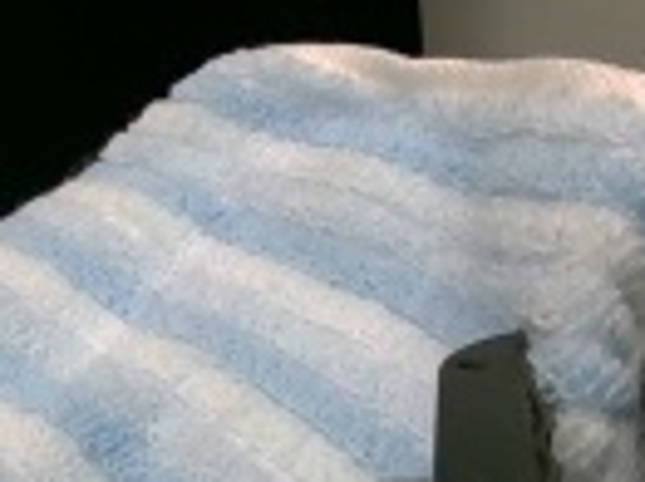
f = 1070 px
Pick the nearer of the spot at [32, 130] and the spot at [27, 464]. Reply in plain English. -> That's the spot at [27, 464].
What's the spatial distance between the spot at [27, 464] and the spot at [32, 130]? Reply in plain English. -> Somewhere around 4.3 feet.
Distance from the spot at [475, 7] to the spot at [489, 440]? Reply in plain English. -> Roughly 5.1 feet.
